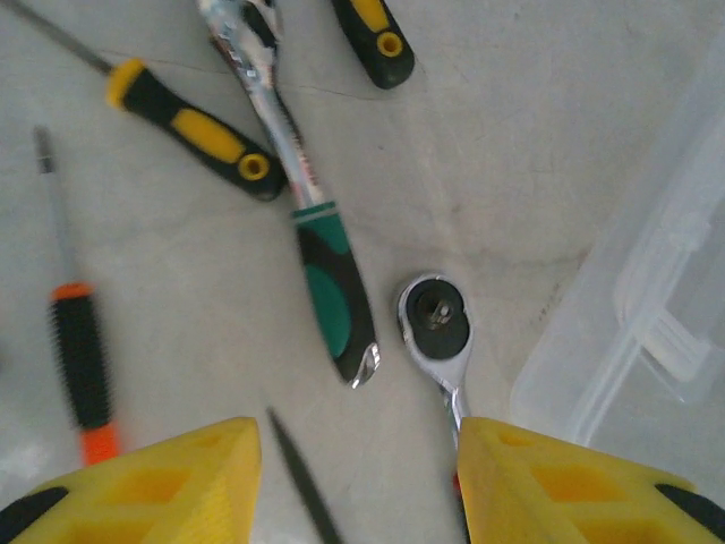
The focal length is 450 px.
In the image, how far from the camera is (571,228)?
18.8 cm

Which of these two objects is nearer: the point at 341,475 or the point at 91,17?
the point at 91,17

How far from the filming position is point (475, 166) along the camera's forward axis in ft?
0.578

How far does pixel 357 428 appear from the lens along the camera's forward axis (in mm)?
172

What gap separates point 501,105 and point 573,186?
0.047m

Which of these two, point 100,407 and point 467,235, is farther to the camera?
point 467,235

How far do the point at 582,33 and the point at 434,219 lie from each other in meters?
0.102

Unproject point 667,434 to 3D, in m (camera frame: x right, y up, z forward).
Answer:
(0.146, -0.075, 0.206)

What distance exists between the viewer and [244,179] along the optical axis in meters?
0.143

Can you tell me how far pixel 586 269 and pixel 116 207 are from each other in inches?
7.31

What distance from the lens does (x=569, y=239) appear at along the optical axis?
18.8 centimetres

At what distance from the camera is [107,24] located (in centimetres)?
14.4

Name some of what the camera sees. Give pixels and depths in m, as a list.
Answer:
- ratchet wrench (436, 323): 0.159 m
- orange-black screwdriver (79, 363): 0.138 m

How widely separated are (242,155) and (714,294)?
0.719 feet

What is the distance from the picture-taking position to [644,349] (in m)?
0.200

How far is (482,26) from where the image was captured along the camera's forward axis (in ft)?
0.569

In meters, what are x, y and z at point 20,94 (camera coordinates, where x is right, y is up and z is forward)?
(-0.106, 0.057, 0.139)
